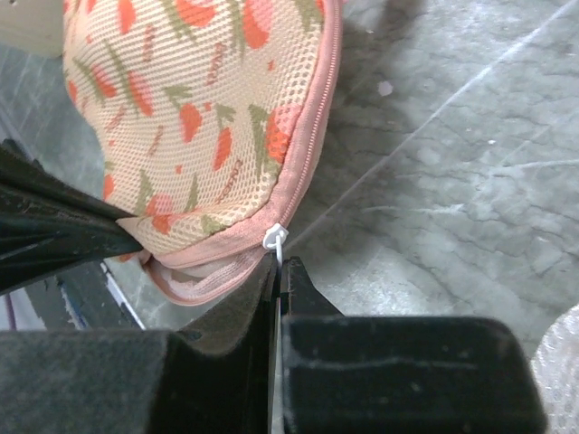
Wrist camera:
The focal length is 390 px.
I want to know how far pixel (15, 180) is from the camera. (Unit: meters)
It's about 0.162 meters away.
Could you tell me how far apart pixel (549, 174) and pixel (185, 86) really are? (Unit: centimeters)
Approximately 17.9 centimeters.
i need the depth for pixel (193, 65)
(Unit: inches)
That's 8.3 inches.
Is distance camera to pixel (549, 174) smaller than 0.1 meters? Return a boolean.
False
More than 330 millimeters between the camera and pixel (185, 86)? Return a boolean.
False
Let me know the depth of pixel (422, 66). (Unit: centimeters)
Depth: 17.2 centimeters.
